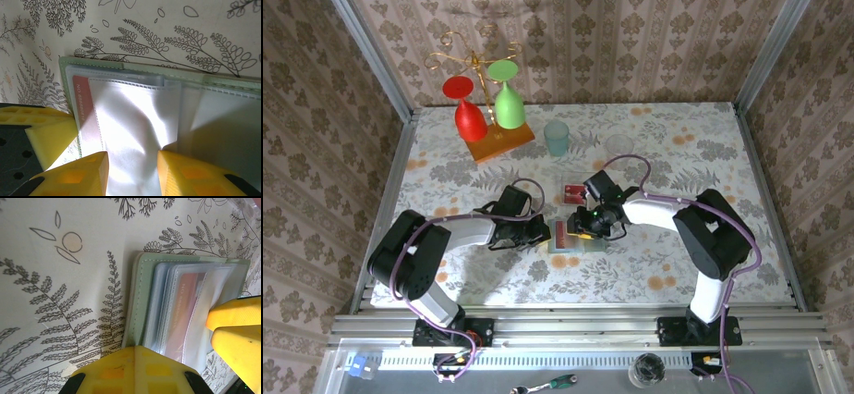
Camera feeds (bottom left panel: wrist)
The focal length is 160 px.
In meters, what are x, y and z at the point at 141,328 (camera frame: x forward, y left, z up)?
(0.090, -0.006, -0.018)

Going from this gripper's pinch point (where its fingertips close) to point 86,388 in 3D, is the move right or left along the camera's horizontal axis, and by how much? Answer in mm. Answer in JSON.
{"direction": "left", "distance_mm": 18}

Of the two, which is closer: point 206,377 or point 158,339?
point 158,339

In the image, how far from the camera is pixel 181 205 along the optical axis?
8.7cm

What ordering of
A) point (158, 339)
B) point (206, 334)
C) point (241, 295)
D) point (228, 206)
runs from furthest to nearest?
point (241, 295), point (206, 334), point (228, 206), point (158, 339)

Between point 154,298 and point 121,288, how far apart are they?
0.063 ft

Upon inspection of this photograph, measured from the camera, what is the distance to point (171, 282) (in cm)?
8.4

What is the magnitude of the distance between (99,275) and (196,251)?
75 millimetres

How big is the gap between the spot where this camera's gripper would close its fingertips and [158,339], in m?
0.017

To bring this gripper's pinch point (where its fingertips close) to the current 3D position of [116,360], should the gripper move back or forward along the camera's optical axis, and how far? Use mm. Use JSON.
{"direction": "back", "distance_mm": 19}

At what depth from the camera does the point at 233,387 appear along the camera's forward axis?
0.370 metres

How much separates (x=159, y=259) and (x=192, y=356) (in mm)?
98

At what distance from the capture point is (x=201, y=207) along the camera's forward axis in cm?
9.9

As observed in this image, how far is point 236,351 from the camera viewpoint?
0.094m

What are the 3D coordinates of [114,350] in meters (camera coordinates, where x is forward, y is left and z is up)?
(0.089, 0.010, -0.030)

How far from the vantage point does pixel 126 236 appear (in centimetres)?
7.2

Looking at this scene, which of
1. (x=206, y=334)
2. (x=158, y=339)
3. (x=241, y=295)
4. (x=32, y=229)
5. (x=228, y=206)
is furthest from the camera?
(x=241, y=295)

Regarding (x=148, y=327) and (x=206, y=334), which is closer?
(x=148, y=327)

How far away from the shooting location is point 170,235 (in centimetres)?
8.9

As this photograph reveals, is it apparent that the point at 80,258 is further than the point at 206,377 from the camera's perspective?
No

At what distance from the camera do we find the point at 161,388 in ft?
0.196

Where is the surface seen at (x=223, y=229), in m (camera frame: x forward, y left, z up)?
(0.124, -0.072, 0.053)

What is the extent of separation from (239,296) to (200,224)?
122mm

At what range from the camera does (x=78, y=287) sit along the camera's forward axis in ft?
0.213

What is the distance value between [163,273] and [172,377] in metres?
0.048

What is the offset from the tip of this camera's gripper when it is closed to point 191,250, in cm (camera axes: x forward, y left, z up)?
(1.1, -3.8, 6.5)

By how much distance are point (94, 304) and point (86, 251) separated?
0.077 feet
